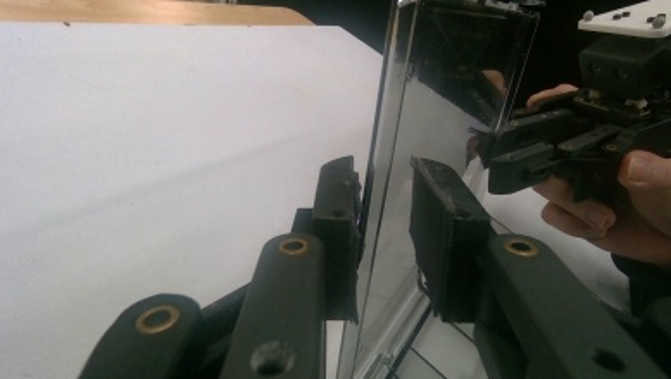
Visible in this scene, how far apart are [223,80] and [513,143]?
0.25 metres

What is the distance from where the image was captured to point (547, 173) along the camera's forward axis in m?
0.21

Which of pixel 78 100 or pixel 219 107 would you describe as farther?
pixel 219 107

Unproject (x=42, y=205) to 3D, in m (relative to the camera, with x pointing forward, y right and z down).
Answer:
(0.186, -0.143, 0.008)

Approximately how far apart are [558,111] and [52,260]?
0.30 metres

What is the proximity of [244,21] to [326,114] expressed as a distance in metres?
0.23

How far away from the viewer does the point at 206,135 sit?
0.27 m

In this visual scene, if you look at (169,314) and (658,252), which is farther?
(658,252)

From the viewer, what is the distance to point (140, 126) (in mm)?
255

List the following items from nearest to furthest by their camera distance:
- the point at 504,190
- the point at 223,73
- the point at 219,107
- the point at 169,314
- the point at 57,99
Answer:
1. the point at 169,314
2. the point at 504,190
3. the point at 57,99
4. the point at 219,107
5. the point at 223,73

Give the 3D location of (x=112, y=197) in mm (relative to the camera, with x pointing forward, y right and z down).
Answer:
(205, -120, 4)

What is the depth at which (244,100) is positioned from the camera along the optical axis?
0.33 meters

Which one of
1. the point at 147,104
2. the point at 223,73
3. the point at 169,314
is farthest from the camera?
the point at 223,73

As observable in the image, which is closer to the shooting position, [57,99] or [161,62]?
[57,99]

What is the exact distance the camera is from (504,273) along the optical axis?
0.208 ft

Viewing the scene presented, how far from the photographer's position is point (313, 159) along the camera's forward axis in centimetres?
30.6

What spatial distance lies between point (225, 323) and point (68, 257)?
147 mm

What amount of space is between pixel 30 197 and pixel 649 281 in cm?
41.5

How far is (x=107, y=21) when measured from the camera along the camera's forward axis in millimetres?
358

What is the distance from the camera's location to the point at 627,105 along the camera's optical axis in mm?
226

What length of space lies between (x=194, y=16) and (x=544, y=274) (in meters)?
0.49

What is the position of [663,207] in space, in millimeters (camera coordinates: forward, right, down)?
(231, 209, 12)

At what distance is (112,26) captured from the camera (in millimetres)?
334
